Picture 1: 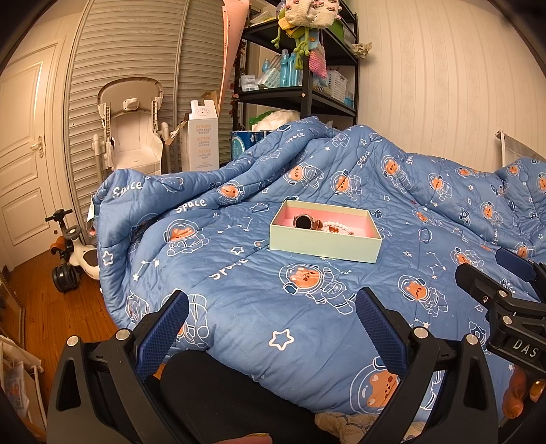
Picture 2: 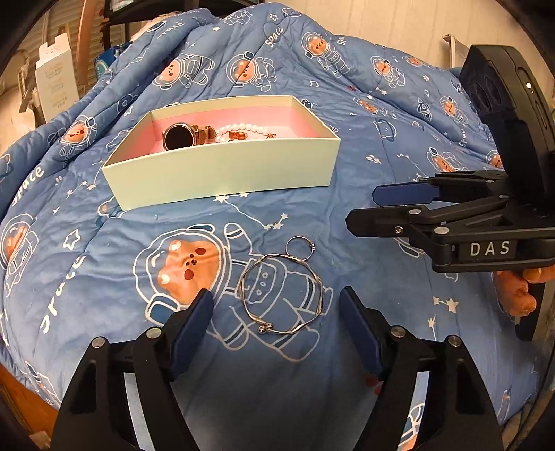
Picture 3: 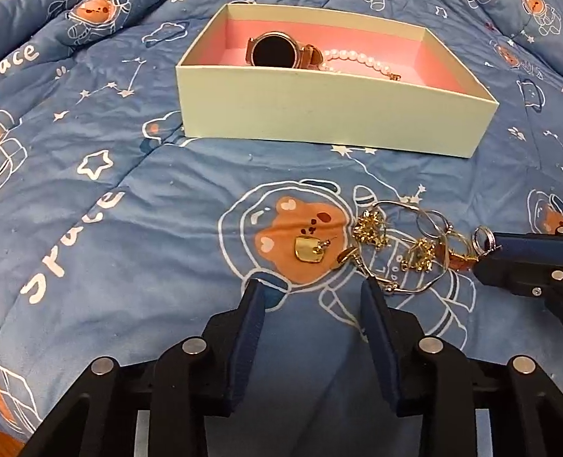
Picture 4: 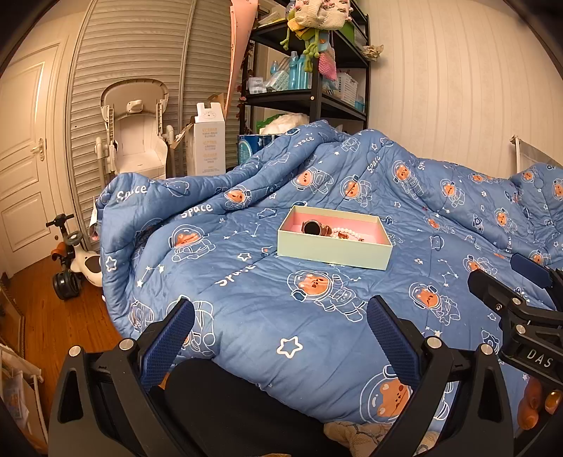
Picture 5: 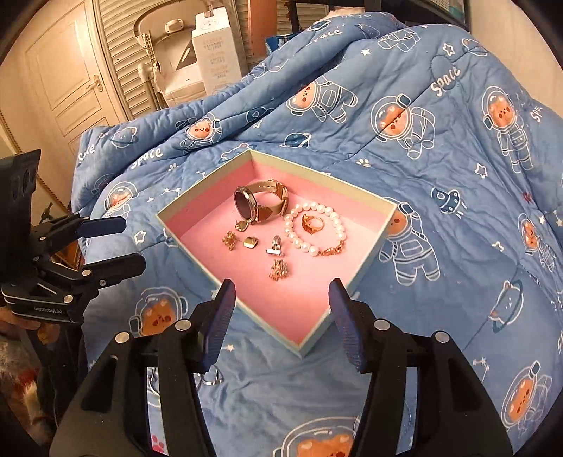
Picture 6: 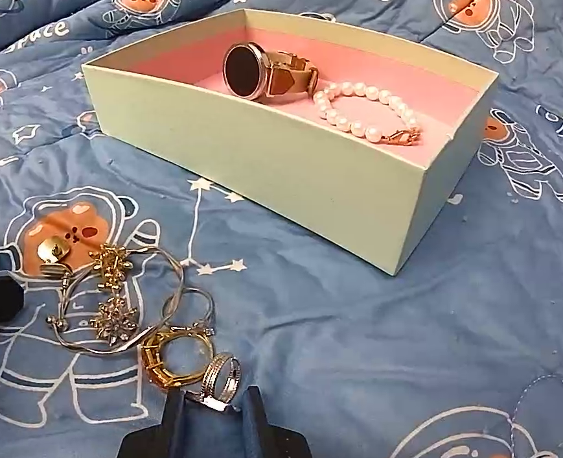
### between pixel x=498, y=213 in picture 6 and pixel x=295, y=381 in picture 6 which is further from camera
pixel x=498, y=213 in picture 6

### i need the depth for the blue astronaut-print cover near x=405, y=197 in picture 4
around 60.3 centimetres

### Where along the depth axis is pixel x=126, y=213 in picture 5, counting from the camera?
around 27.3 centimetres

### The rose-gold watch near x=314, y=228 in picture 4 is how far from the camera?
around 43.4 centimetres

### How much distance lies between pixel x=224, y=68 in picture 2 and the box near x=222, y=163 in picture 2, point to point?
around 30.5 centimetres

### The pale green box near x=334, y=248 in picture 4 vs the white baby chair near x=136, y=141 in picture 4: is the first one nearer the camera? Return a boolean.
true

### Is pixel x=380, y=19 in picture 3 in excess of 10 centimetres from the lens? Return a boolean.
true

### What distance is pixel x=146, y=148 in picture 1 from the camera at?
around 115.8 centimetres

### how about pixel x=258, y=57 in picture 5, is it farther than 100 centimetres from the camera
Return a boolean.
false

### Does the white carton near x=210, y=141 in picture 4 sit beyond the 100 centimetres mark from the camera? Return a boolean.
false

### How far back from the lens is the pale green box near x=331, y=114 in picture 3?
around 17.3 centimetres

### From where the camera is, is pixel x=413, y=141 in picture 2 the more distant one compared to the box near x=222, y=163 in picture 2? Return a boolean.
true

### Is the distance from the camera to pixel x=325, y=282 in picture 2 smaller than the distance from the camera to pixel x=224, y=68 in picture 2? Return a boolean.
true

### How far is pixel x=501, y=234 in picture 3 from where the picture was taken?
around 15.0 centimetres

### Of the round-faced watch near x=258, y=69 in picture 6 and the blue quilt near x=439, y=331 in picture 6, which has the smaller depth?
the blue quilt

